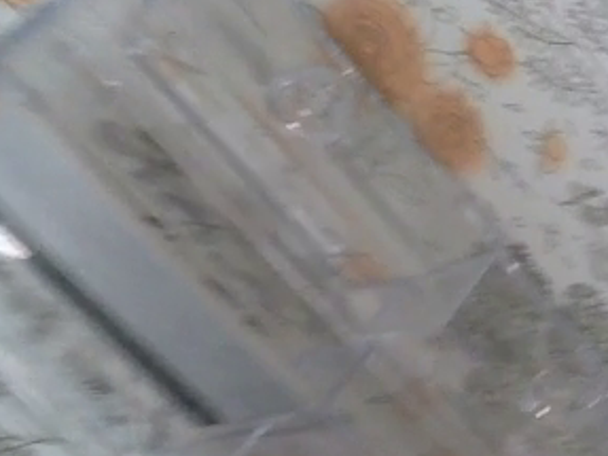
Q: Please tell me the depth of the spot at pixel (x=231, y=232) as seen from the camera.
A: 10.1 inches, roughly.
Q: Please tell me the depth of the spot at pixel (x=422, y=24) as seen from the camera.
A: 12.0 inches, roughly.
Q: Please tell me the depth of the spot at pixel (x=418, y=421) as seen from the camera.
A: 11.0 inches, roughly.
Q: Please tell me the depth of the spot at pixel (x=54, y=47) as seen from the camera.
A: 9.4 inches, roughly.
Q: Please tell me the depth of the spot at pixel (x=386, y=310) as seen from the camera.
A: 11.0 inches, roughly.
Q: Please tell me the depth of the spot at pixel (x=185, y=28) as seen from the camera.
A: 10.2 inches, roughly.
